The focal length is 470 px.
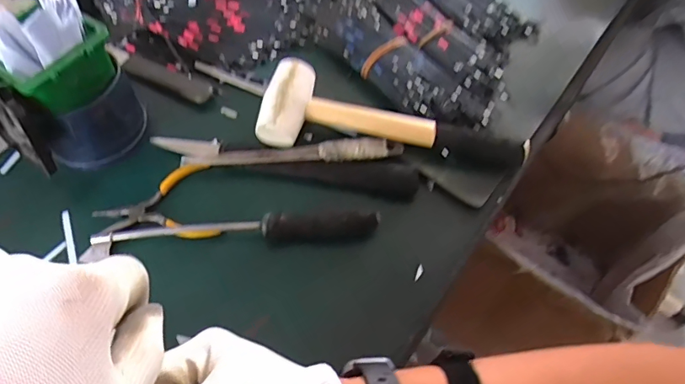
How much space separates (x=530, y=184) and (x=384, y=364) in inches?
32.91

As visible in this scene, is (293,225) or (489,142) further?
(489,142)

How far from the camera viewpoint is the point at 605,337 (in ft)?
2.295

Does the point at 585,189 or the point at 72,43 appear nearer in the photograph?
the point at 72,43

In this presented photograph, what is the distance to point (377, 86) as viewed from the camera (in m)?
0.507

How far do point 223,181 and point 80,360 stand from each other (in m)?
0.306

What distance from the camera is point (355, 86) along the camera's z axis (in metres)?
0.530

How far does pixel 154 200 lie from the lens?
44.1 cm

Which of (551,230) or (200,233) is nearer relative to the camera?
(200,233)

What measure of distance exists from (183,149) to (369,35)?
23.0 centimetres

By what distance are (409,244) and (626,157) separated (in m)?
0.598

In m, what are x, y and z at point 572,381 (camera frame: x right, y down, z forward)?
(0.136, 0.113, 0.277)

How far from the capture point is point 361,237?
0.423 m

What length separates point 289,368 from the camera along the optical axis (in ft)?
0.870

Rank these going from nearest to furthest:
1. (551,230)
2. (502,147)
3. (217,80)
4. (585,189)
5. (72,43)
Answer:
(72,43), (502,147), (217,80), (585,189), (551,230)

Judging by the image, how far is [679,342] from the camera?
125.9 centimetres

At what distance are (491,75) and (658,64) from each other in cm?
50.1

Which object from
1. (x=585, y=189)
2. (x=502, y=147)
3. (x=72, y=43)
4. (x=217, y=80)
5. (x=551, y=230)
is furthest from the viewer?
(x=551, y=230)

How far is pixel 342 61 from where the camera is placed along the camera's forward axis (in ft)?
1.766

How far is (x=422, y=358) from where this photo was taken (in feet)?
3.573

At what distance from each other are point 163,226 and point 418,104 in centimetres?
27.4

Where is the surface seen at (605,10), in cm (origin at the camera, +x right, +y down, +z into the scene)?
(36.9, -25.4, 68.6)

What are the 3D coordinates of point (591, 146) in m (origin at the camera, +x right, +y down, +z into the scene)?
(0.447, -0.081, 0.861)
